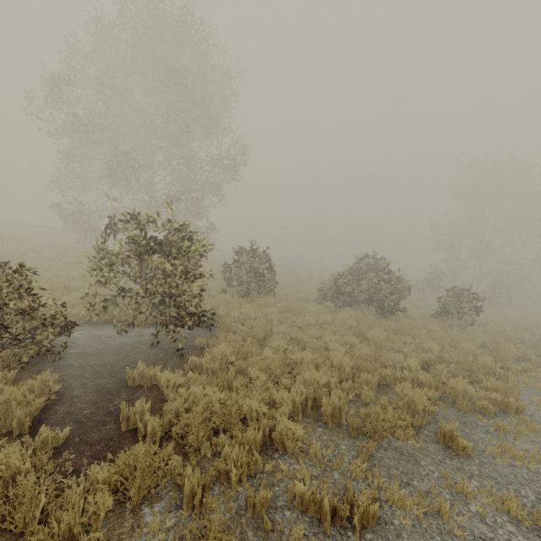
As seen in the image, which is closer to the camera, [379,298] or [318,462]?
[318,462]

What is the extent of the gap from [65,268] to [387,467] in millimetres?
15265

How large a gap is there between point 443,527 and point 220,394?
3718 millimetres

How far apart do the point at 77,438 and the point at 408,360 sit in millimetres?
8047

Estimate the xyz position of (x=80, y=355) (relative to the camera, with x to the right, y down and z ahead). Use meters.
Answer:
(-4.47, 2.00, 6.38)

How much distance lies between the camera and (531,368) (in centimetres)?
956

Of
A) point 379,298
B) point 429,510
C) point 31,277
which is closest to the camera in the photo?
point 429,510

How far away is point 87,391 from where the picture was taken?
16.8 ft

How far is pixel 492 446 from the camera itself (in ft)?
16.7

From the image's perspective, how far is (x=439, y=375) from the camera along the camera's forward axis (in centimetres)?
763

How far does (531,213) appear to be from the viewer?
3316cm

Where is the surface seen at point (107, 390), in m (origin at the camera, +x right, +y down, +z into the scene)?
(-3.16, 2.32, 5.25)

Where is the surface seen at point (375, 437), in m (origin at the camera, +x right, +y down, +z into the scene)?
(1.84, 2.91, 4.72)

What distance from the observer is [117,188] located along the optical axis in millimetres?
19203

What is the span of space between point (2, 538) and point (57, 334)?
3.98 meters

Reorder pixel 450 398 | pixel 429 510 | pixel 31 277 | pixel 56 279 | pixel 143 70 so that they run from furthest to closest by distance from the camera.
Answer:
pixel 143 70 → pixel 56 279 → pixel 450 398 → pixel 31 277 → pixel 429 510

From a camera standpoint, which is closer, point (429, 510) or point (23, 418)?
point (429, 510)

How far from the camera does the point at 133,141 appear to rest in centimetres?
2297

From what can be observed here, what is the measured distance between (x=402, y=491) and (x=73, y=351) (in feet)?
23.6

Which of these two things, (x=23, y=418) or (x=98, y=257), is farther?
(x=98, y=257)

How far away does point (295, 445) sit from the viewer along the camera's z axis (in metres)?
4.20

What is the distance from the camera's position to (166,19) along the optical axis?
16.2 metres
